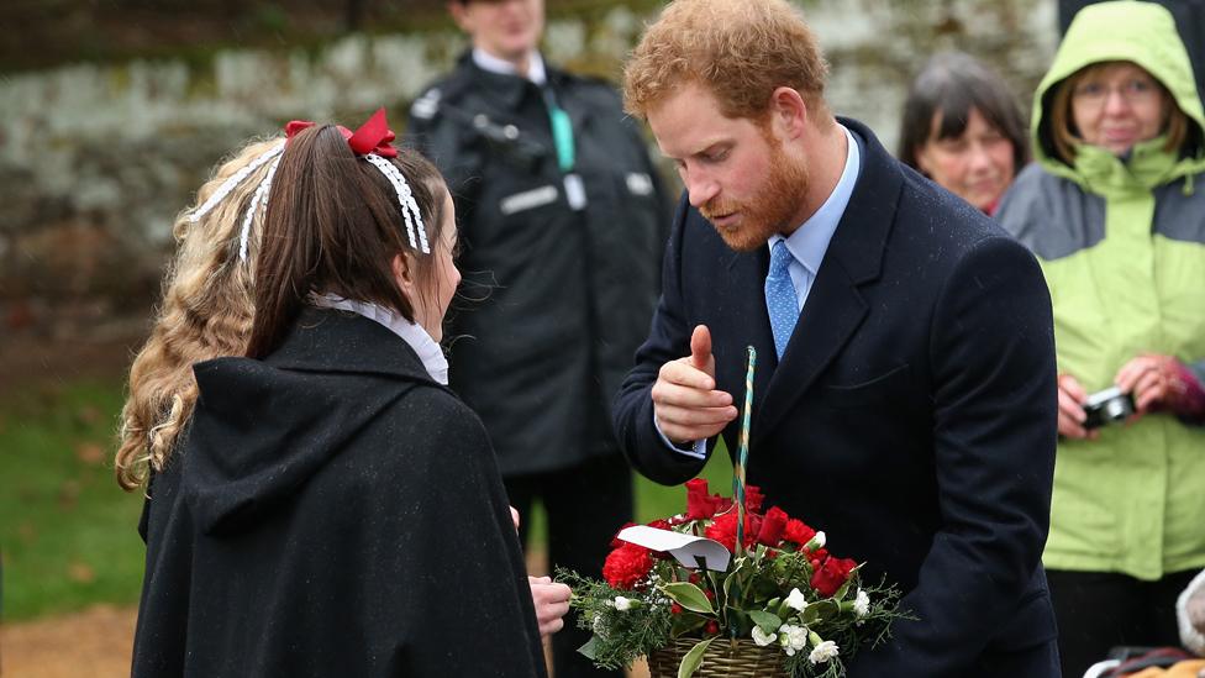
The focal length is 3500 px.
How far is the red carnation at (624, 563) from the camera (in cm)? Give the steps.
Edge pixels: (603, 566), (652, 566)
Actual size: about 9.3 cm
Size in the image = 652 - 603 = 49 px
Depth = focal length * actual size / size in the image = 3500 * 9.3 / 49 = 664.3 cm
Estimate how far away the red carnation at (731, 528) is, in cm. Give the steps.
Edge pixels: (712, 516), (754, 540)
Actual size: about 9.0 cm
Size in the image = sqrt((754 - 712)^2 + (540 - 516)^2) = 48 px
Depth = focal length * actual size / size in the image = 3500 * 9.0 / 48 = 656.2 cm
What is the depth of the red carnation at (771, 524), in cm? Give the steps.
Edge pixels: (778, 508), (764, 545)
Actual size: about 7.4 cm
Size in the image = sqrt((778 - 764)^2 + (545 - 508)^2) = 40 px
Depth = focal length * actual size / size in the image = 3500 * 7.4 / 40 = 647.5 cm
